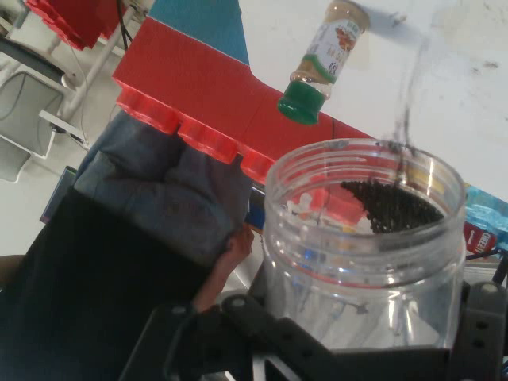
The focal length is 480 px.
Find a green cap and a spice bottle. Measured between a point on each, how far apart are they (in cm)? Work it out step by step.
Green cap: at (302, 102), depth ≈ 38.3 cm
Spice bottle: at (346, 21), depth ≈ 38.9 cm
Offset across the image ≈ 7.5 cm
Depth offset = 38.9 − 38.3 = 0.6 cm
Total distance = √(offset across the image² + depth offset²) = √(7.5² + 0.6²) = 7.5 cm
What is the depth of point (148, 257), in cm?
104.0
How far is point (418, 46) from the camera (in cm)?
40.0
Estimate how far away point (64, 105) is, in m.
3.163
